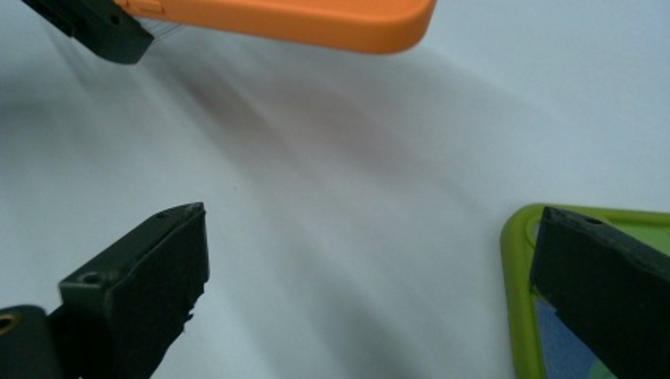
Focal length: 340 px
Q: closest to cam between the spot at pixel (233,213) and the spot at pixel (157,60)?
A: the spot at pixel (233,213)
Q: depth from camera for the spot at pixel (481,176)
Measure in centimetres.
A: 16.7 centimeters
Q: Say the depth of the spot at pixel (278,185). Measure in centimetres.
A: 17.8 centimeters
